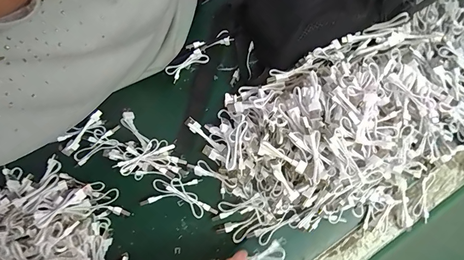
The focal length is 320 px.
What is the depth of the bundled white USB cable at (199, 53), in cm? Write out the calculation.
Opposite edges: (165, 73), (228, 32)
Physical size ≈ 11.1 cm
Apparent size = √((228 - 165)² + (73 - 32)²) = 75 px
Depth = focal length × physical size / apparent size = 320 × 11.1 / 75 = 47.4 cm
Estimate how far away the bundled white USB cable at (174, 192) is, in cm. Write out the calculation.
Opposite edges: (148, 197), (217, 213)
Physical size ≈ 9.7 cm
Apparent size = √((217 - 148)² + (213 - 197)²) = 71 px
Depth = focal length × physical size / apparent size = 320 × 9.7 / 71 = 43.7 cm
